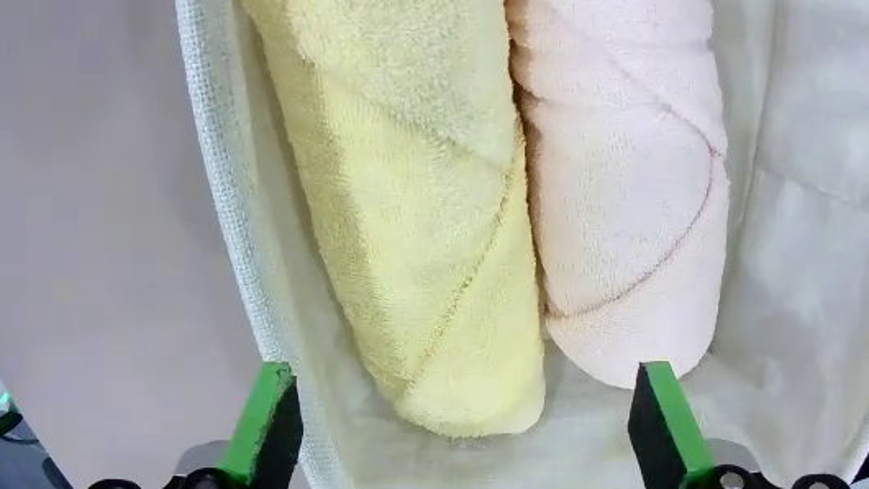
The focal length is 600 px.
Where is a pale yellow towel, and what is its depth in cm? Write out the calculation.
Position in the image: (407, 176)
Edges: (298, 181), (523, 152)
Span in the image = sqrt((523 - 298)^2 + (181 - 152)^2) = 227 px
Real span ≈ 7.4 cm
Depth = focal length * real span / span in the image = 600 * 7.4 / 227 = 19.6 cm
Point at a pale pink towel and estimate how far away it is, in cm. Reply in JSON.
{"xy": [622, 112], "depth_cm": 17.9}
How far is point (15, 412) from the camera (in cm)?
54.7
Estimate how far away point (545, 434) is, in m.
0.27
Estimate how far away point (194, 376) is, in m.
0.33
